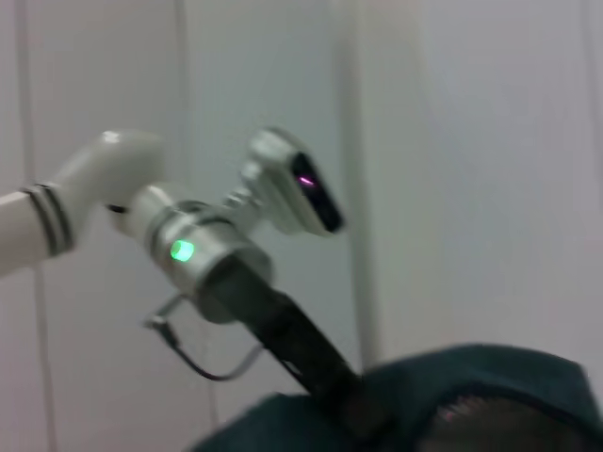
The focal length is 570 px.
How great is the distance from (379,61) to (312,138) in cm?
23.6

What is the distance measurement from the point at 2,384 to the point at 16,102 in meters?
0.574

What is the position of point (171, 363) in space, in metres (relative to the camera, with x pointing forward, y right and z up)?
(1.226, -0.293, -0.289)

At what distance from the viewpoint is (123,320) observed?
1223 millimetres

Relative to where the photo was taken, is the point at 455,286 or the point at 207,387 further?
the point at 207,387

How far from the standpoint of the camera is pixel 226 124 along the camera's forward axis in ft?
4.177

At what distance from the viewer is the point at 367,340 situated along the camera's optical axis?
127.9 cm

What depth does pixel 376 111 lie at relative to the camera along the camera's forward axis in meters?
1.172

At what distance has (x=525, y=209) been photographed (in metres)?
0.678

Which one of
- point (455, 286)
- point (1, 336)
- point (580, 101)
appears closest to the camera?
point (580, 101)

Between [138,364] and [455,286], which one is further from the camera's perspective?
[138,364]

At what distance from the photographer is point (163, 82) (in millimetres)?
1258

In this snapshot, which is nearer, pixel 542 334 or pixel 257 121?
pixel 542 334

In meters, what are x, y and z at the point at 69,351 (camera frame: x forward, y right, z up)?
(1.196, -0.496, -0.257)

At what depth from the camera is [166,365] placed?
122.6cm

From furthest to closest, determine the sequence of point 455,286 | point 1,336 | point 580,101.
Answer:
point 1,336, point 455,286, point 580,101

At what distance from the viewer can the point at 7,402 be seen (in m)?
1.165

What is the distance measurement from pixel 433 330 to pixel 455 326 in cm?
8.6

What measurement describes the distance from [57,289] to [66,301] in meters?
0.031

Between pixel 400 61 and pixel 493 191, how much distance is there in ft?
1.264

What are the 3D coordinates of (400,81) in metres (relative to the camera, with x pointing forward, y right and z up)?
(1.035, 0.168, 0.266)

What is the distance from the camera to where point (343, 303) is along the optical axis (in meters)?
1.281

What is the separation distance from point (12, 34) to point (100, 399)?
2.546ft
